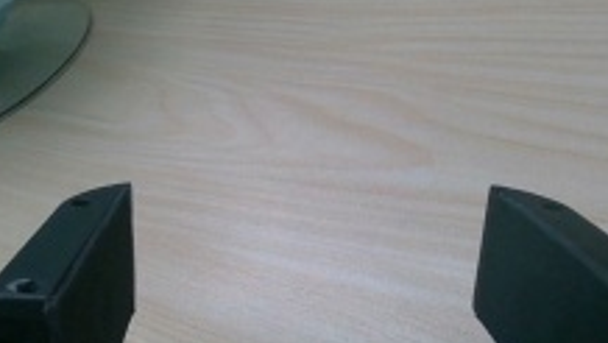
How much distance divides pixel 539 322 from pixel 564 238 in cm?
1.3

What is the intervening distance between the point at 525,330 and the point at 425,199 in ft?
0.302

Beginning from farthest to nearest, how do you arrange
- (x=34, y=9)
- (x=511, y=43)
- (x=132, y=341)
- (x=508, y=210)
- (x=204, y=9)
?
(x=34, y=9)
(x=204, y=9)
(x=511, y=43)
(x=132, y=341)
(x=508, y=210)

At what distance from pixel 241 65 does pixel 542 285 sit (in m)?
0.188

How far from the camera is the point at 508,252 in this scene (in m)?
0.096

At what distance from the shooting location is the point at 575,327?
0.260ft

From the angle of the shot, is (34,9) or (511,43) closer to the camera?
(511,43)

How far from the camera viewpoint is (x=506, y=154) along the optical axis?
0.613 feet

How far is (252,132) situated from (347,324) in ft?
0.290

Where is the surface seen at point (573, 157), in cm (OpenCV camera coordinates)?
(7.6, -0.4, 18.1)

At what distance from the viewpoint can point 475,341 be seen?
0.147m

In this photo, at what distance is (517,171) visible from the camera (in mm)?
182

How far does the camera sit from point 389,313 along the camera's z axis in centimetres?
15.7

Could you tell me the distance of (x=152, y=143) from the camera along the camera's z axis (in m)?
0.230

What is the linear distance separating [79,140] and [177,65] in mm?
55

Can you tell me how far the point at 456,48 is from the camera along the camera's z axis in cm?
22.9

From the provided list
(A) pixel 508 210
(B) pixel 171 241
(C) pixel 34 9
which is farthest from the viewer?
(C) pixel 34 9

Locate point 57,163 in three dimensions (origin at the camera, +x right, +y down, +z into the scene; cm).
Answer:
(-9.9, -0.3, 23.6)

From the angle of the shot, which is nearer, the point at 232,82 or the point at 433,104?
the point at 433,104

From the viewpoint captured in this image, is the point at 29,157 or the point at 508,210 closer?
the point at 508,210

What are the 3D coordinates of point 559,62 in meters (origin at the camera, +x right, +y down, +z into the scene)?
(0.084, -0.036, 0.210)

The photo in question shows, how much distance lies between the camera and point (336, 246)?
176 millimetres
